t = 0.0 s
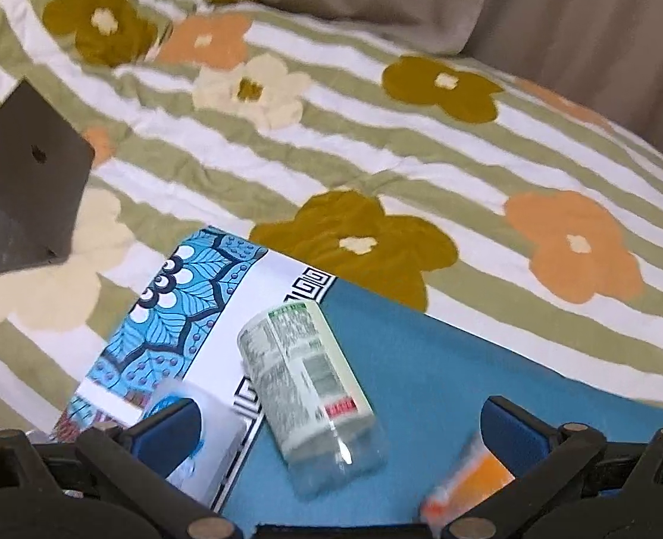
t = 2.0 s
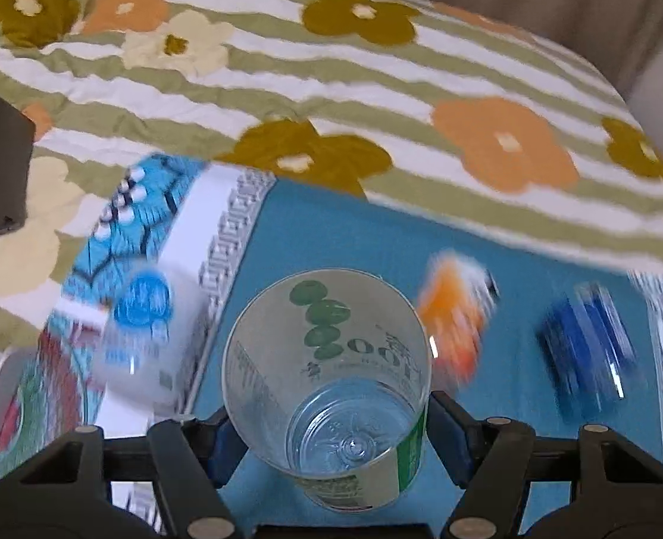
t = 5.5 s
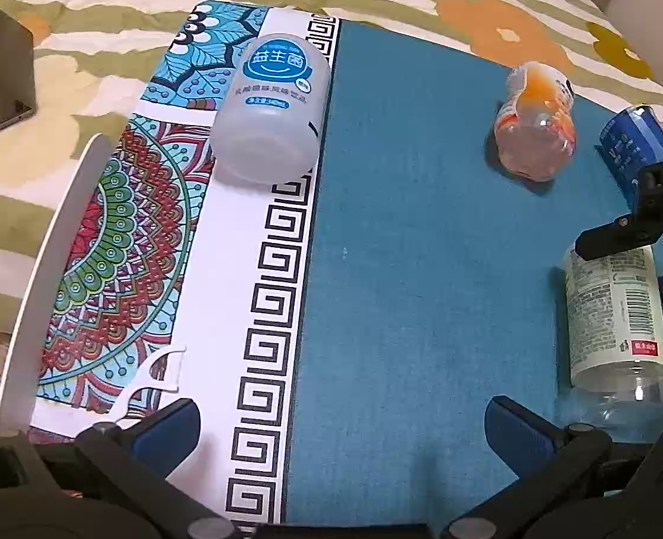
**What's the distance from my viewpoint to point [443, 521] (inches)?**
Roughly 7.5 in.

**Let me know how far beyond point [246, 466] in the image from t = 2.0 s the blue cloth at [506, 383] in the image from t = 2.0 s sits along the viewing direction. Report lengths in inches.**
Roughly 2.1 in.

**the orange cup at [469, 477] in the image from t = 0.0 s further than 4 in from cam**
Yes.

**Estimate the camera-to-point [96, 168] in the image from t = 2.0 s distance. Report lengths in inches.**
Roughly 23.8 in.

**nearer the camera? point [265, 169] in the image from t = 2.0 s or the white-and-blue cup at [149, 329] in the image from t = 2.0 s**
The white-and-blue cup at [149, 329] in the image from t = 2.0 s.

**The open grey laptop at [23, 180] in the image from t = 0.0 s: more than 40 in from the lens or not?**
No.

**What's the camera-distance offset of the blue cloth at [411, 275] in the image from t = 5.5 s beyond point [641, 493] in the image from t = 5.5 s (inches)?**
Roughly 7.5 in.

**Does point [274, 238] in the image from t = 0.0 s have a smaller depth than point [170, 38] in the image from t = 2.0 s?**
Yes.

